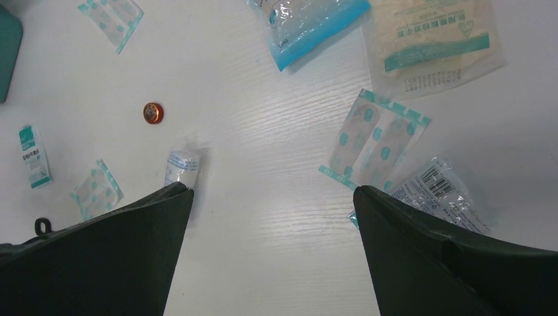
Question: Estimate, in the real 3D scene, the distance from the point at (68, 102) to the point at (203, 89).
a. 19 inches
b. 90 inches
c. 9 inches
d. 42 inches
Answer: c

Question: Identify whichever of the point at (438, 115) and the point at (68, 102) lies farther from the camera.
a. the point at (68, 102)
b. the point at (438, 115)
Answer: a

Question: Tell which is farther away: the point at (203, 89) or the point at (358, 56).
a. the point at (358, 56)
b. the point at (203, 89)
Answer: b

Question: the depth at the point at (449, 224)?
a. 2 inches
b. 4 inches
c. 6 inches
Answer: b

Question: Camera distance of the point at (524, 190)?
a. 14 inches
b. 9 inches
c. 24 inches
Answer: b

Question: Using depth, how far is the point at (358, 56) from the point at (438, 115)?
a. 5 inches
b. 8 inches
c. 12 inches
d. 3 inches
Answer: d

